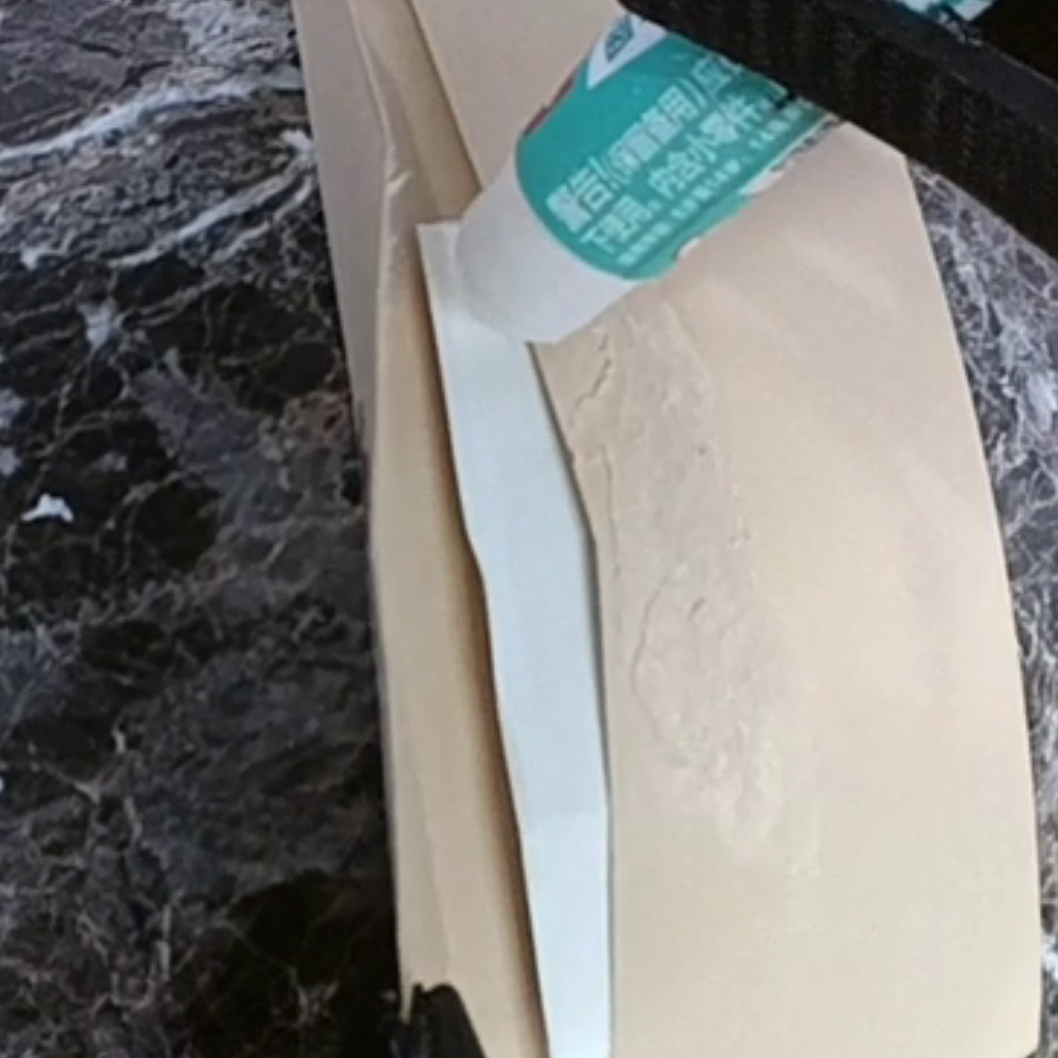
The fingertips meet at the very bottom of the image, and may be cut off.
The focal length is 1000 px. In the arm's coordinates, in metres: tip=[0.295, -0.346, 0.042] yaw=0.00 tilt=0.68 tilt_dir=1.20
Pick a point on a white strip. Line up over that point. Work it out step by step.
White strip: at (524, 524)
Where the gripper would land: (350, 963)
Gap right in the image ≈ 0.023 m
Gap up in the image ≈ 0.057 m
Image right, in the arm's axes = (cos(yaw), sin(yaw)) = (cos(0.00), sin(0.00)) = (1.000, 0.000)
Image up, in the arm's axes = (-sin(yaw), cos(yaw)) = (0.000, 1.000)
Move = gap right × image right + gap up × image up = 0.023 × (1.000, 0.000) + 0.057 × (0.000, 1.000) = (0.023, 0.057) m
New position = tip + move = (0.295, -0.346) + (0.023, 0.057) = (0.318, -0.289) m
Distance to move = √(0.023² + 0.057²) = 0.061 m
Lined up already (within 0.02 m)? 0.061 ≥ 0.02, so no
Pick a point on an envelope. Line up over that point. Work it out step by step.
Envelope: at (815, 728)
Where the gripper would land: (350, 963)
Gap right in the image ≈ 0.071 m
Gap up in the image ≈ 0.027 m
Image right, in the arm's axes = (cos(yaw), sin(yaw)) = (cos(0.00), sin(0.00)) = (1.000, 0.000)
Image up, in the arm's axes = (-sin(yaw), cos(yaw)) = (0.000, 1.000)
Move = gap right × image right + gap up × image up = 0.071 × (1.000, 0.000) + 0.027 × (0.000, 1.000) = (0.071, 0.027) m
New position = tip + move = (0.295, -0.346) + (0.071, 0.027) = (0.366, -0.319) m
Distance to move = √(0.071² + 0.027²) = 0.076 m
Lined up already (within 0.02 m)? 0.076 ≥ 0.02, so no
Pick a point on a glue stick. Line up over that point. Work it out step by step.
Glue stick: at (661, 138)
Where the gripper would land: (350, 963)
Gap right in the image ≈ 0.018 m
Gap up in the image ≈ 0.085 m
Image right, in the arm's axes = (cos(yaw), sin(yaw)) = (cos(0.00), sin(0.00)) = (1.000, 0.000)
Image up, in the arm's axes = (-sin(yaw), cos(yaw)) = (0.000, 1.000)
Move = gap right × image right + gap up × image up = 0.018 × (1.000, 0.000) + 0.085 × (0.000, 1.000) = (0.018, 0.085) m
New position = tip + move = (0.295, -0.346) + (0.018, 0.085) = (0.313, -0.261) m
Distance to move = √(0.018² + 0.085²) = 0.087 m
Lined up already (within 0.02 m)? 0.087 ≥ 0.02, so no
